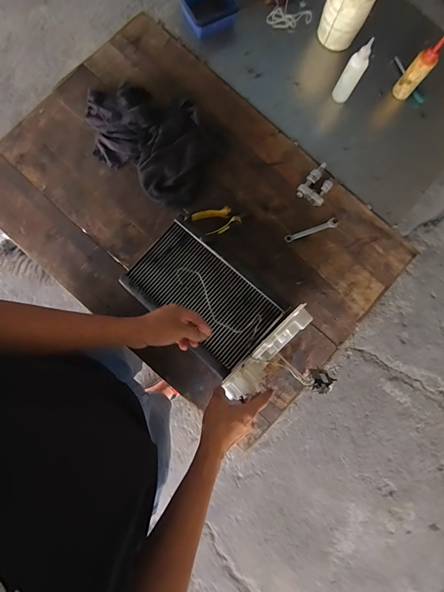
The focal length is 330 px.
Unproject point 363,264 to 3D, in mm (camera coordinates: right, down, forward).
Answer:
(324, -72, 756)

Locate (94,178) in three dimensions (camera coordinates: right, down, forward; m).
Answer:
(-0.291, -0.267, 0.751)

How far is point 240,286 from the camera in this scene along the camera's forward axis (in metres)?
0.670

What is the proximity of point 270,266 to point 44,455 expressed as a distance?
0.553 meters

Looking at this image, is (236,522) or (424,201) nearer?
(236,522)

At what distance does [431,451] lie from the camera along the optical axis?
1454 millimetres

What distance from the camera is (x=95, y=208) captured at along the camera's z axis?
74.6 cm

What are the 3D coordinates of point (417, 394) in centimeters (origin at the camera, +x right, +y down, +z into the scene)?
(87.5, 43.8, 147.5)

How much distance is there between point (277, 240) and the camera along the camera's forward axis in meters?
0.747

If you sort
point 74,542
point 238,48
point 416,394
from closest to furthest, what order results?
1. point 74,542
2. point 238,48
3. point 416,394

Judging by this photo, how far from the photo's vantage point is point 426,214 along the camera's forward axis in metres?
1.579

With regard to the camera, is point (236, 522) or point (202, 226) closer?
point (202, 226)

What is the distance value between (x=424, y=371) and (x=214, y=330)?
128.2 cm

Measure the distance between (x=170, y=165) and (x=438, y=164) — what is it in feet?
2.054

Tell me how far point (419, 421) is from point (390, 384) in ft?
0.647

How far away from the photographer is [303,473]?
55.22 inches

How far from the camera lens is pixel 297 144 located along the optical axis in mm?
782

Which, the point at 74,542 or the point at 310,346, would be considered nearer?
the point at 74,542

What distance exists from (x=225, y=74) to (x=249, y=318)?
0.598 metres

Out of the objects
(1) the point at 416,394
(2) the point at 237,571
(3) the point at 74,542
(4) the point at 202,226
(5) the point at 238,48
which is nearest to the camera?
(3) the point at 74,542

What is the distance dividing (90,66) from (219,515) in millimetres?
1574

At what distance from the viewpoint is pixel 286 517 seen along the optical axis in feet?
4.507

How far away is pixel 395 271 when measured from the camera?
760mm
